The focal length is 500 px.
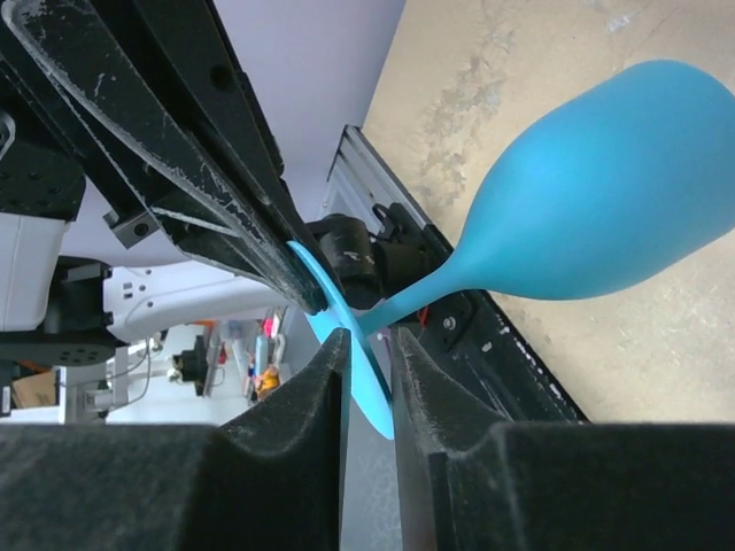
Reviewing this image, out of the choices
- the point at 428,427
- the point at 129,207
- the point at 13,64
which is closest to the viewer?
the point at 428,427

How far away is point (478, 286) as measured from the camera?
0.612 ft

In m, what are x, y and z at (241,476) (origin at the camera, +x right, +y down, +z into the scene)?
(-0.010, 0.017, 0.041)

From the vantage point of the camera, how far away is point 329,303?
0.17 meters

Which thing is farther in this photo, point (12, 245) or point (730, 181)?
point (12, 245)

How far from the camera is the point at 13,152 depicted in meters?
0.25

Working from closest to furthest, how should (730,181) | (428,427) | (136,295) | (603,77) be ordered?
(428,427)
(730,181)
(603,77)
(136,295)

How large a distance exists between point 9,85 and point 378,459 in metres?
0.56

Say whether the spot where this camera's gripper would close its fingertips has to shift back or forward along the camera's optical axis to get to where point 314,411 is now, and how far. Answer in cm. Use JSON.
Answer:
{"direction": "back", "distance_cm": 6.7}

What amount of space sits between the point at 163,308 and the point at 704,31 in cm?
47.5

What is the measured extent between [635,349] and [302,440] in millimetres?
355

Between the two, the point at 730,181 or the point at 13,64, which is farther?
the point at 730,181

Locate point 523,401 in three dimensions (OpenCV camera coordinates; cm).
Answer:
(14.0, 11.3, 44.3)

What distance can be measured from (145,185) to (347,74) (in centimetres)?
57.1

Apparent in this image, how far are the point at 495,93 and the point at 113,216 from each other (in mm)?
393

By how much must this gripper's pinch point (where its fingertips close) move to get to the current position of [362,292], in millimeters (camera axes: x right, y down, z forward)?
(-6, -1, 343)

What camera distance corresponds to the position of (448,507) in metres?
0.05

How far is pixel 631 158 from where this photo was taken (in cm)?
16.7

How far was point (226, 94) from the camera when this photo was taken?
163 millimetres

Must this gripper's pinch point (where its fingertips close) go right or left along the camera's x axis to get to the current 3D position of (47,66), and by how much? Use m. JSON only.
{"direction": "left", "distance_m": 0.093}

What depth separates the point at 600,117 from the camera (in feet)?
0.57

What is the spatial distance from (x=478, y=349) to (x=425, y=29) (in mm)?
381

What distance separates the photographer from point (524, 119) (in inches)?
17.85

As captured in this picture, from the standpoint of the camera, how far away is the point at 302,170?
2.549ft

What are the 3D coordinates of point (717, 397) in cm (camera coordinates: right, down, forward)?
(22.2, 7.8, 30.8)

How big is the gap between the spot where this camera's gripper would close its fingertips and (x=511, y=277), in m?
0.06

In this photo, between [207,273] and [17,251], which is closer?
[17,251]
